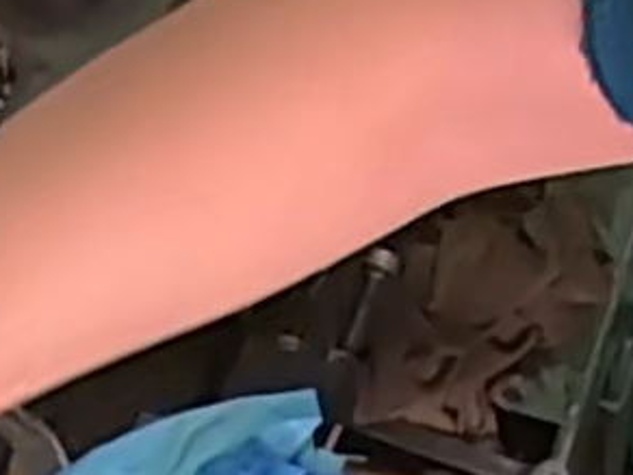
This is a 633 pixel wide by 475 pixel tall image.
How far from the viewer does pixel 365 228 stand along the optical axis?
0.334m

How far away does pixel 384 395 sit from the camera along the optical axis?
2.140ft

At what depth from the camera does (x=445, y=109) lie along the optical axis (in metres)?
0.307

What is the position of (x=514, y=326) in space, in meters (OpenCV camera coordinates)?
(0.092, 0.041, 0.639)

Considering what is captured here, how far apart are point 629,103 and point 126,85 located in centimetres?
10.6

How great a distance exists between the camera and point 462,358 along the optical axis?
25.20 inches

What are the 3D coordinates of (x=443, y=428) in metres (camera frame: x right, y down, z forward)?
(0.062, 0.093, 0.668)

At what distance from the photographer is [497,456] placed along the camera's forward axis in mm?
657

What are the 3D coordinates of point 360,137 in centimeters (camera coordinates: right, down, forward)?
(1.0, -2.2, 30.9)

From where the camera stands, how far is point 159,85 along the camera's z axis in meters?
0.300

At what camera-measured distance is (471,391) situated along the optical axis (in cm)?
65.5

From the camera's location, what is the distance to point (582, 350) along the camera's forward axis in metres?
0.672

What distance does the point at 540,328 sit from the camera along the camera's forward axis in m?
0.647
